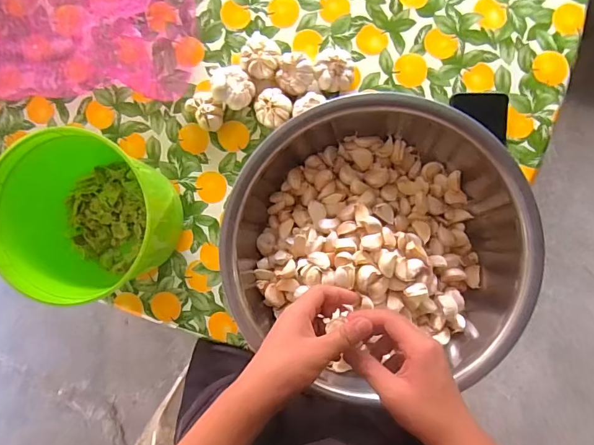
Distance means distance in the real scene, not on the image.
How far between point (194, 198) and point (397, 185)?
306 mm

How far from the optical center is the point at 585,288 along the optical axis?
1260 millimetres

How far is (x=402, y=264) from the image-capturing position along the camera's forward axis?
0.542 metres

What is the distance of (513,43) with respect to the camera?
24.13 inches

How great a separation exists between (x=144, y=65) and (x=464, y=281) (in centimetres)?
57.2

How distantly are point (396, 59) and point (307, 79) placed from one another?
5.28 inches

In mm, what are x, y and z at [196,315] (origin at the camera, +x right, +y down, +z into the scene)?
(-155, 145, 661)

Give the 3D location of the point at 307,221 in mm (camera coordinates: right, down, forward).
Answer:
(14, -1, 575)

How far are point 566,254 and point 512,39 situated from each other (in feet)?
2.946

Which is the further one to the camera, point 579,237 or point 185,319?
point 579,237

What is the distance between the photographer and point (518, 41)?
2.007 ft

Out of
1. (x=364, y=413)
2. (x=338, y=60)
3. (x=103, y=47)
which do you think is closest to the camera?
(x=364, y=413)

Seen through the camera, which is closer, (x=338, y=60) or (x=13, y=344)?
(x=338, y=60)

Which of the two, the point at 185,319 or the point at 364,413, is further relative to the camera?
the point at 185,319

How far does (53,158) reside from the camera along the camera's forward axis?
0.580m

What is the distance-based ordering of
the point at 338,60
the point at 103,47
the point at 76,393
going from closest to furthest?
the point at 338,60 → the point at 103,47 → the point at 76,393

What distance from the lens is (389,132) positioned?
23.20 inches

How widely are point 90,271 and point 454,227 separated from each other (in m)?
0.549

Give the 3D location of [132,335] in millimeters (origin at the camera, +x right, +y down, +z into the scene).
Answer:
(-535, 369, 1388)

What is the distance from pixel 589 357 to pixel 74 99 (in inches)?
58.02

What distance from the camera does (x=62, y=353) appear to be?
140.3 centimetres

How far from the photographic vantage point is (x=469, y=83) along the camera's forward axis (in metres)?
0.618

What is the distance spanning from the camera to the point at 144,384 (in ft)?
4.564
